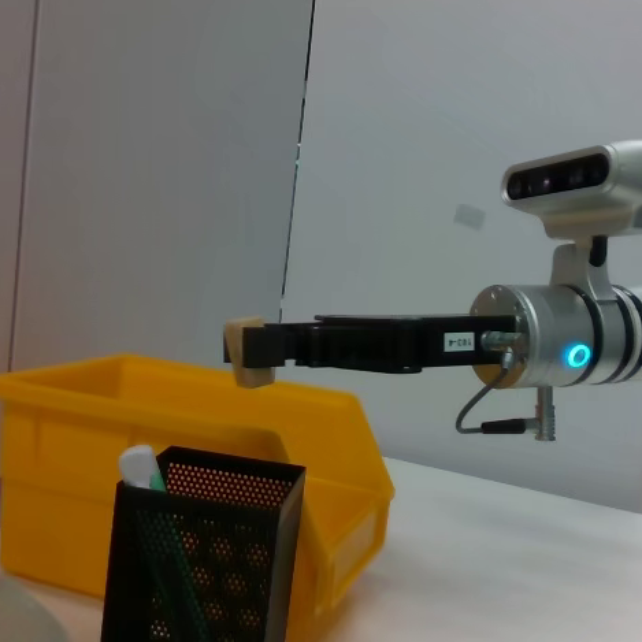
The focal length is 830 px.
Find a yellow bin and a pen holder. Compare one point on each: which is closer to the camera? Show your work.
Yellow bin: pixel (74, 415), depth ≈ 47.2 cm
Pen holder: pixel (201, 549), depth ≈ 35.5 cm
Compare the depths: 35.5 < 47.2
Answer: pen holder
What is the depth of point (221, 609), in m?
0.357
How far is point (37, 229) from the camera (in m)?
0.575
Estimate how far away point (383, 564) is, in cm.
59.0
